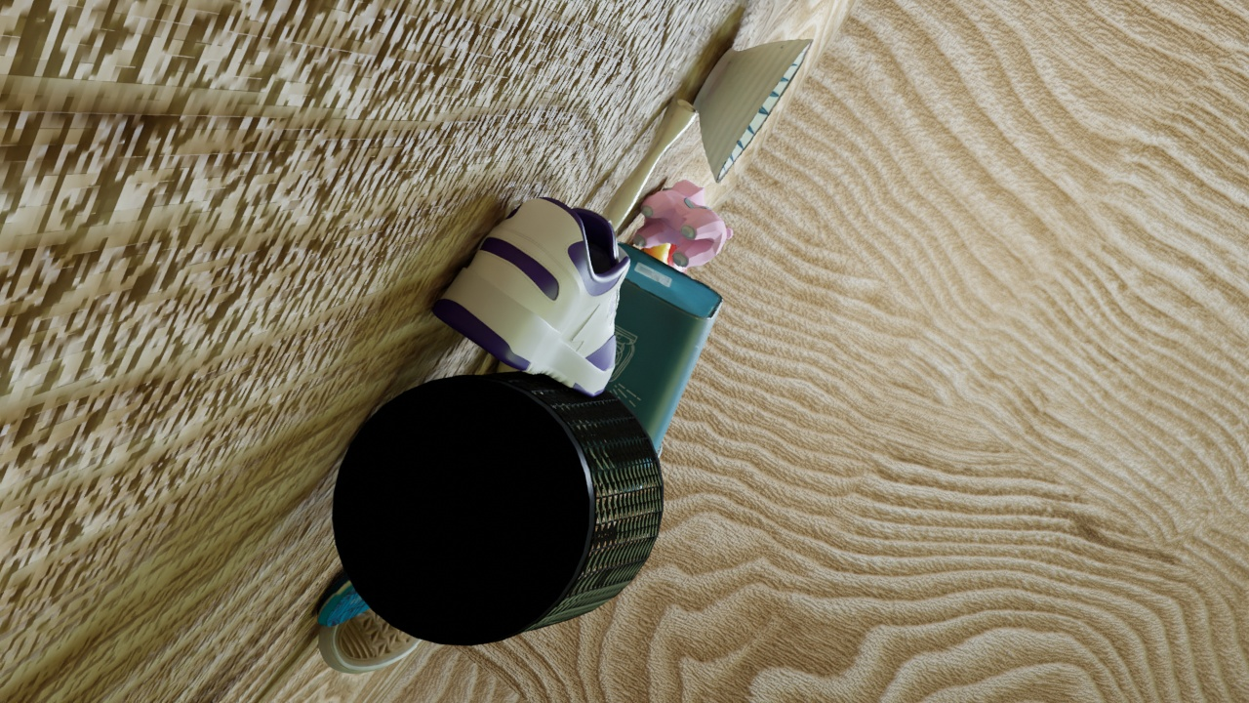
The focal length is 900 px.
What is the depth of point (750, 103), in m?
0.93
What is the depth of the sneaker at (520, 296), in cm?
62.2
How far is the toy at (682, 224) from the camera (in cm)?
112.5
